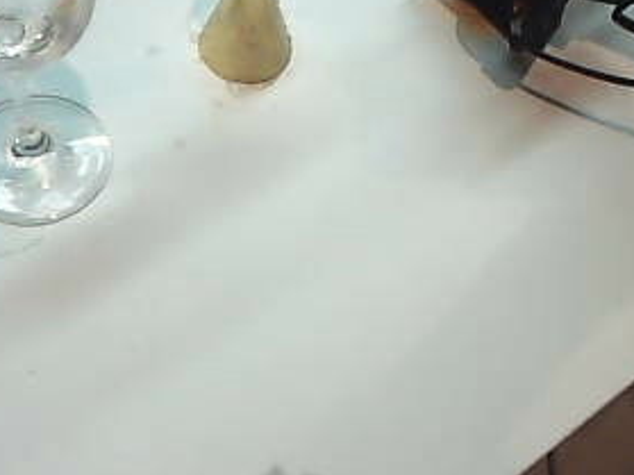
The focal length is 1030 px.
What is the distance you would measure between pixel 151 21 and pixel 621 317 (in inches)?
11.87

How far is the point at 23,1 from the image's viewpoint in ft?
1.32

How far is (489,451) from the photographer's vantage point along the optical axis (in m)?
0.49

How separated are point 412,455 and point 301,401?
0.187 feet

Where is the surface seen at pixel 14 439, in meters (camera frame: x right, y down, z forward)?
(-0.131, 0.087, 0.474)

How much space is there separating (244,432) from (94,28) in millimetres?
238

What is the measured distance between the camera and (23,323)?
1.628ft

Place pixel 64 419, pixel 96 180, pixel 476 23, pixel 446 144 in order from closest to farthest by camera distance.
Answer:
pixel 64 419, pixel 96 180, pixel 446 144, pixel 476 23

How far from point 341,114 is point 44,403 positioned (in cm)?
21.0

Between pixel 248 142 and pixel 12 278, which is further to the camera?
pixel 248 142

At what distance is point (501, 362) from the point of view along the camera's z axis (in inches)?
20.19

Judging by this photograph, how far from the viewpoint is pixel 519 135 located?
0.57 meters

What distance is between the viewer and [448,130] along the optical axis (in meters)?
0.57

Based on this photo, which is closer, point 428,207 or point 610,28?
point 428,207

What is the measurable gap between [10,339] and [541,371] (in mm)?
252

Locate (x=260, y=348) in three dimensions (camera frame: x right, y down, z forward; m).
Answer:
(-0.027, 0.052, 0.503)

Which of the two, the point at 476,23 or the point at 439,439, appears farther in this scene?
the point at 476,23

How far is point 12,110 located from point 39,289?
0.327 ft

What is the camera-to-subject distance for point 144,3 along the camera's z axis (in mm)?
581

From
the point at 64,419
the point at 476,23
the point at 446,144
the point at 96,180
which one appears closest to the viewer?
the point at 64,419

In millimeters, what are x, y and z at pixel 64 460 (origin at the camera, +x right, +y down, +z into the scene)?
(-109, 95, 473)

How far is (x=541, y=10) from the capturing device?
1.765 ft

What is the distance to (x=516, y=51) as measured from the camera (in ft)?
1.84
